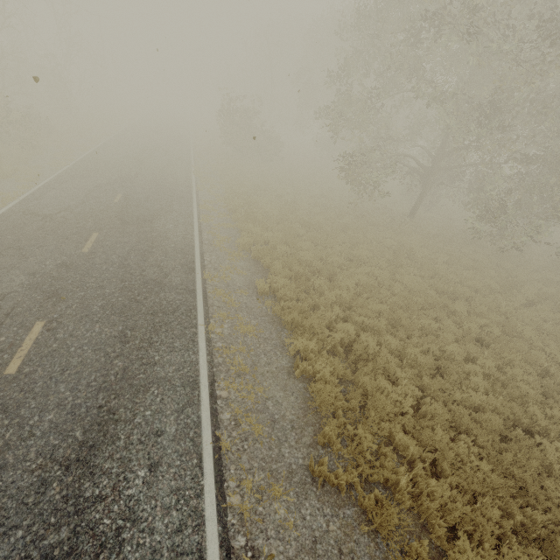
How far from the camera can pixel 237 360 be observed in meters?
6.92

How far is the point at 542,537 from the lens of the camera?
499 centimetres

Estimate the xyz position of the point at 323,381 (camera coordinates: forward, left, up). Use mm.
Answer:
(6688, -1034, -2435)

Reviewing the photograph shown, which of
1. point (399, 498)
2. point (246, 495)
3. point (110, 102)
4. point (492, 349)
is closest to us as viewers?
point (246, 495)

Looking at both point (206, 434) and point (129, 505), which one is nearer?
point (129, 505)

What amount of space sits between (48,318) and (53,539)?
4.69 meters

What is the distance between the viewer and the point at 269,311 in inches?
350

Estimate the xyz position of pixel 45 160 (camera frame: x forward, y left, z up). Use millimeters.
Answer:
(17594, 14707, 7505)

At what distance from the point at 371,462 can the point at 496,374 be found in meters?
5.37

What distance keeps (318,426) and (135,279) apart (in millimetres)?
6714

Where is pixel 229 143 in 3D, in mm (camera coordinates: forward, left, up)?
(26312, 4728, 12786)

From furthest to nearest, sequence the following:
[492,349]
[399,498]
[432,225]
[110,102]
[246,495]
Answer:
[110,102]
[432,225]
[492,349]
[399,498]
[246,495]

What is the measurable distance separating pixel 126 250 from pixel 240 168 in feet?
54.5

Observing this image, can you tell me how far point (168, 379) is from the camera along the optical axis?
19.8 feet

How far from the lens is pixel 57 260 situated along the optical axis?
872cm

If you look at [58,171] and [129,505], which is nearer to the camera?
[129,505]

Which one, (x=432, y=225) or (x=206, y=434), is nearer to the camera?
(x=206, y=434)

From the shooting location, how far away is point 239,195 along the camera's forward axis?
17359mm

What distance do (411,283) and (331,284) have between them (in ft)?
12.8

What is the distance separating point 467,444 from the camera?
6199mm

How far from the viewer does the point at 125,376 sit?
231 inches

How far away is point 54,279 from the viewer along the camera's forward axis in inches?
313

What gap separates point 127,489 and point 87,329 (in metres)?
3.85
